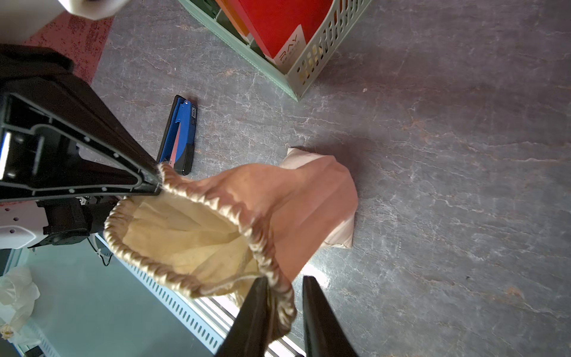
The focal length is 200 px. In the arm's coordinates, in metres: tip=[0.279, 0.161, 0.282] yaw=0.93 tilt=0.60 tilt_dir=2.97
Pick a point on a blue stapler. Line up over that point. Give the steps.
Blue stapler: at (177, 145)
Spot straight below the gripper: (283, 288)
Offset right in the picture ≈ -0.306 m
Offset up in the picture ≈ 0.126 m
Picture right, in the arm's axes = (cos(yaw), sin(yaw)) = (cos(0.93), sin(0.93)) = (0.598, 0.802)
Picture up, in the arm's axes = (-sin(yaw), cos(yaw)) = (-0.802, 0.598)
Move = offset right · picture right + offset up · picture up = -0.306 · (0.598, 0.802) + 0.126 · (-0.802, 0.598) = (-0.284, -0.170) m
Target = tip + move = (0.279, 0.161) + (-0.284, -0.170) = (-0.005, -0.009) m
Distance to move = √((-0.284)² + (-0.170)²) = 0.331 m
Lined up to begin with (within 0.02 m)? 0.331 ≥ 0.02, so no
